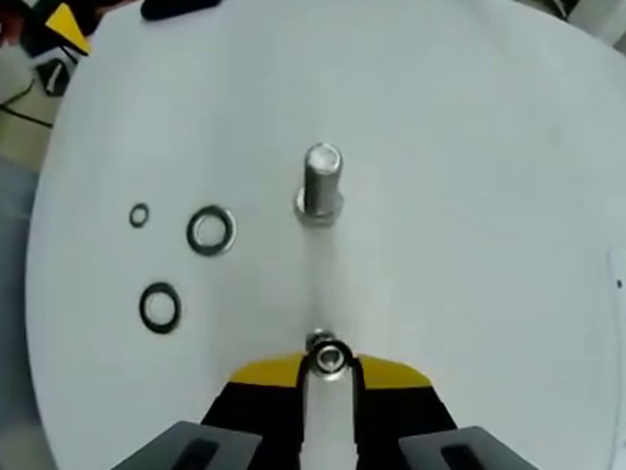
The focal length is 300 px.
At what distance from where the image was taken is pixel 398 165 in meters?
0.215

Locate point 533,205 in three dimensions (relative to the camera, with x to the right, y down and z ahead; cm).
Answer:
(19.0, -2.4, 21.2)

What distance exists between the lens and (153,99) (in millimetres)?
227

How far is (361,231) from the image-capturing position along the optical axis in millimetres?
200

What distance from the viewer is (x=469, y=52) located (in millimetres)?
260

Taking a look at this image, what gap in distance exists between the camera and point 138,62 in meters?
0.241

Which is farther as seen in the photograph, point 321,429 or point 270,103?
point 270,103

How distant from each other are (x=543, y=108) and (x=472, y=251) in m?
0.215

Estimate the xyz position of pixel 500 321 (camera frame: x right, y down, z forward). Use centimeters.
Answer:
(13.6, 6.5, 18.5)

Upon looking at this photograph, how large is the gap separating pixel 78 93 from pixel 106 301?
0.235 meters

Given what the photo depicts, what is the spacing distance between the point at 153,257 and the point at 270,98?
0.500 feet

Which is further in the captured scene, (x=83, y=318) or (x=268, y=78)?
(x=268, y=78)

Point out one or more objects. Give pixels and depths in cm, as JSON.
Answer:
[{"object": "large bolt", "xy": [320, 181], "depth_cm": 14.9}, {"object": "small washer", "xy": [330, 353], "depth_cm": 12.6}]

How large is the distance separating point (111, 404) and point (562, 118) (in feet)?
1.692

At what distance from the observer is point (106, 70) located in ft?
0.786

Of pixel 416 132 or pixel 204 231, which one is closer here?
pixel 204 231

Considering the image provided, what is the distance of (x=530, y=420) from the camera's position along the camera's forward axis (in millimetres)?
162

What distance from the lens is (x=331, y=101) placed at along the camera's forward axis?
0.229 metres
